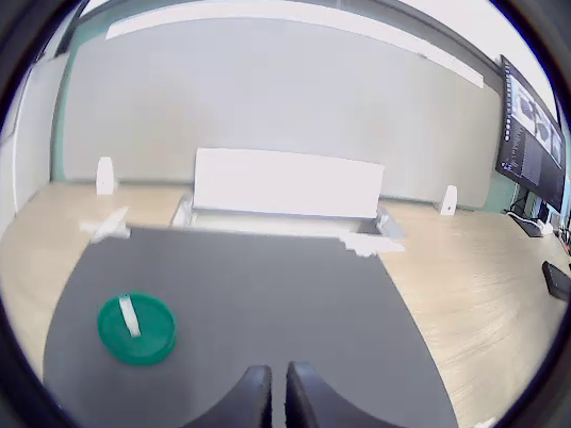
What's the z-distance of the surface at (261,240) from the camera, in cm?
Around 39 cm.
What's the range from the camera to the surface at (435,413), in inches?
About 6 in.
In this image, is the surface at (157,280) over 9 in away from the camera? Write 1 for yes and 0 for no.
1
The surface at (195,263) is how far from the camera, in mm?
It's 324 mm away.
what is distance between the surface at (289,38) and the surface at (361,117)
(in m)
They're about 0.18 m apart.
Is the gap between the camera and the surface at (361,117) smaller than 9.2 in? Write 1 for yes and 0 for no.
0
